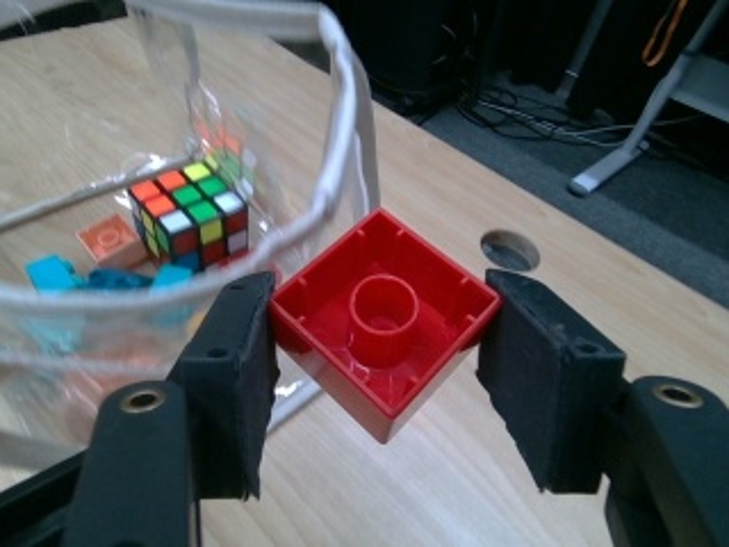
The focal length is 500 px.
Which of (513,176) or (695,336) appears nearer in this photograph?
(695,336)

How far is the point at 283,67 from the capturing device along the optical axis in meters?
0.57

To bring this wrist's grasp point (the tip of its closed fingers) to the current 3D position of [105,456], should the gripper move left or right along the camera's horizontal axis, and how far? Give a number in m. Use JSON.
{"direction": "left", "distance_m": 0.032}

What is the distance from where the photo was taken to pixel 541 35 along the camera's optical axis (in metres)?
2.04

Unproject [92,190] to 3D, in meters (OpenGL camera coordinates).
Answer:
(-0.212, 0.065, -0.374)

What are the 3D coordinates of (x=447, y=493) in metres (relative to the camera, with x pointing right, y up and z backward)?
(0.044, -0.118, -0.266)

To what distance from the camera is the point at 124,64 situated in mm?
523

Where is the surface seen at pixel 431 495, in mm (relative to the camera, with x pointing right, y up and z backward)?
(35, -118, -264)

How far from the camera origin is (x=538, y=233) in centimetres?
43.3

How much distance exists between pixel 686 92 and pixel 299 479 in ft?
6.21

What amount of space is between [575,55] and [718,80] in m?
0.59

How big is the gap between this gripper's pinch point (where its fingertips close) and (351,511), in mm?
179

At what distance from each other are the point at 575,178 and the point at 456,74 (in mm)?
581

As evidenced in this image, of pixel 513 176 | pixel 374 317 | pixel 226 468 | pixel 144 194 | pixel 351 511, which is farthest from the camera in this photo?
pixel 513 176

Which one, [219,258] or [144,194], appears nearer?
[144,194]

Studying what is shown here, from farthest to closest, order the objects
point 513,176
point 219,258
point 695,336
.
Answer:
point 513,176 > point 695,336 > point 219,258

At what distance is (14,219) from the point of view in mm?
341

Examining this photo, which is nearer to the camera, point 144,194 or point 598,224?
point 144,194

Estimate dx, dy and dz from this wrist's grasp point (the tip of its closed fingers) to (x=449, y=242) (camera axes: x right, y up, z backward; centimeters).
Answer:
(6.6, 3.3, -29.4)

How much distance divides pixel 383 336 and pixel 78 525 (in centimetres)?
4.8

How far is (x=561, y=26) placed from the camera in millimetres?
1987

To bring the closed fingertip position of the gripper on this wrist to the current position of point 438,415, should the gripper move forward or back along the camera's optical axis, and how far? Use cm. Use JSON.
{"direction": "forward", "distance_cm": 18.4}

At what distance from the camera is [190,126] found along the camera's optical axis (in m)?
0.46

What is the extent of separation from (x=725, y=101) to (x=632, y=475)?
1967 millimetres

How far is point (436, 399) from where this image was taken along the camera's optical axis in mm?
304

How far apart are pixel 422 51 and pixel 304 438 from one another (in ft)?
5.26

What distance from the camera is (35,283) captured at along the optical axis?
27.6 cm
